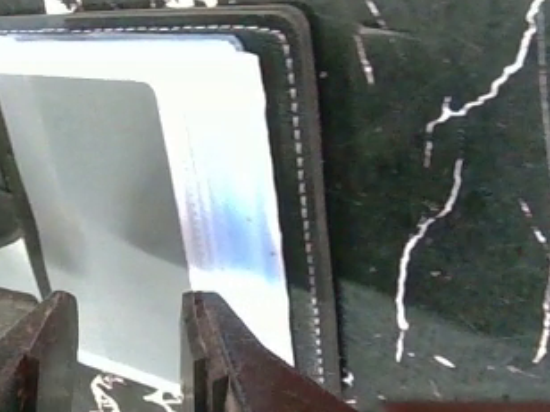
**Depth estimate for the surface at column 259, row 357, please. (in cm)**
Maybe 10.4 centimetres.

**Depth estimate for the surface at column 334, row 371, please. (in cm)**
Maybe 17.6 centimetres.

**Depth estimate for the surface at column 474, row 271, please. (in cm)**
Maybe 15.0 centimetres.

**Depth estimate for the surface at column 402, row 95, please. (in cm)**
Maybe 13.7 centimetres.

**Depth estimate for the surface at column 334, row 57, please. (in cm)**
Maybe 13.8 centimetres.

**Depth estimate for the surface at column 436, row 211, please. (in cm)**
Maybe 14.6 centimetres.

